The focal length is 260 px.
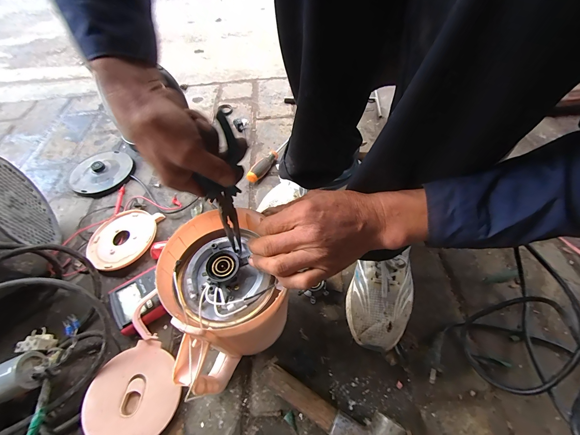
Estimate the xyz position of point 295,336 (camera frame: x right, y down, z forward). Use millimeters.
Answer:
(10, 202, 438)

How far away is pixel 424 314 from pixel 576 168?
0.33 m

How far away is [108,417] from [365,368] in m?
0.38

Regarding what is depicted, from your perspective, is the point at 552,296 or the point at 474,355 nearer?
the point at 474,355

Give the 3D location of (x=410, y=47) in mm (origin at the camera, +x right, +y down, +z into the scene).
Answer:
(96, -135, 206)

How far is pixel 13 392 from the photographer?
34.6 cm

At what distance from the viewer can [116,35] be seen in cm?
20.6

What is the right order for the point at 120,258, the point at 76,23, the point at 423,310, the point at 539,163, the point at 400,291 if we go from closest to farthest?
the point at 76,23, the point at 539,163, the point at 400,291, the point at 423,310, the point at 120,258

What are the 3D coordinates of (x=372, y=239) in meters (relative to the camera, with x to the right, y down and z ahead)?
(0.086, 0.023, 0.271)

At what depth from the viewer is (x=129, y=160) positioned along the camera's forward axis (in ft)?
2.28

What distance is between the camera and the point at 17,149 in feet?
2.52

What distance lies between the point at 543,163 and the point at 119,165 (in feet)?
2.70

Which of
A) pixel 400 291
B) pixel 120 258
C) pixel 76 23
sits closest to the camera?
pixel 76 23

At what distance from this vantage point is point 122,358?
0.40m

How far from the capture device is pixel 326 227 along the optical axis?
253 mm

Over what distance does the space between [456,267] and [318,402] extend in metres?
0.36

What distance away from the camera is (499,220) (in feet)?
0.79

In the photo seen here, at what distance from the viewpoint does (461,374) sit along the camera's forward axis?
0.41 m

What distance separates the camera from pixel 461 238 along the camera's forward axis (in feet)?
0.83

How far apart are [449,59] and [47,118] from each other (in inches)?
46.24

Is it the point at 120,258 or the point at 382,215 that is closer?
the point at 382,215

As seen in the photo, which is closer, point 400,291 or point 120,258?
point 400,291

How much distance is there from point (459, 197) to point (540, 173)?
0.07 m
